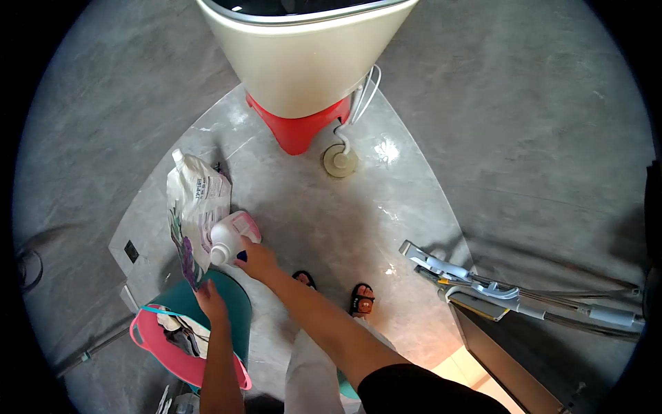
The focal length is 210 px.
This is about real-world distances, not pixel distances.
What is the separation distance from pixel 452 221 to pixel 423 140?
41.1cm

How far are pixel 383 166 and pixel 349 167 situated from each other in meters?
0.141

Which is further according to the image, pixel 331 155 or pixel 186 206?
pixel 331 155

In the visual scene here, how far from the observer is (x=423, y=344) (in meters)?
1.074

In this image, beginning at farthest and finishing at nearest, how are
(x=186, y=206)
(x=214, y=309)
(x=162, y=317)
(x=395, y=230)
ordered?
(x=395, y=230), (x=162, y=317), (x=186, y=206), (x=214, y=309)

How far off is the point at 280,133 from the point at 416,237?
700mm

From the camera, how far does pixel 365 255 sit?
0.884 m

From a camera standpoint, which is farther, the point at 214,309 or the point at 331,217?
the point at 331,217

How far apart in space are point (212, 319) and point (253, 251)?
190mm

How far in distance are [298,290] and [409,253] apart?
2.008ft

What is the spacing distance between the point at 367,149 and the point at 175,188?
66.3 centimetres

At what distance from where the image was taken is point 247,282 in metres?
0.813

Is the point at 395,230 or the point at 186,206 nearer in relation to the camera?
the point at 186,206

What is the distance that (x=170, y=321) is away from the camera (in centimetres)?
47.7

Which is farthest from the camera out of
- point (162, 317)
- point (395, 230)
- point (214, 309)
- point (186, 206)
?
point (395, 230)

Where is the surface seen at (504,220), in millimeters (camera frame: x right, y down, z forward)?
(623, 21, 616)

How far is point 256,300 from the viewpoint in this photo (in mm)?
831

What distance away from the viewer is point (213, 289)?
1.330 ft

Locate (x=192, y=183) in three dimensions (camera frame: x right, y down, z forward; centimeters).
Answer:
(-35.7, -7.7, 42.8)

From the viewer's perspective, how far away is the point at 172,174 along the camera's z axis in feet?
1.142

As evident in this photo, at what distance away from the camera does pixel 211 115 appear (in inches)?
25.67

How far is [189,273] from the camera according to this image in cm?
40.2

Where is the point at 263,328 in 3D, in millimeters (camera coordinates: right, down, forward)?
(-355, 540, 857)
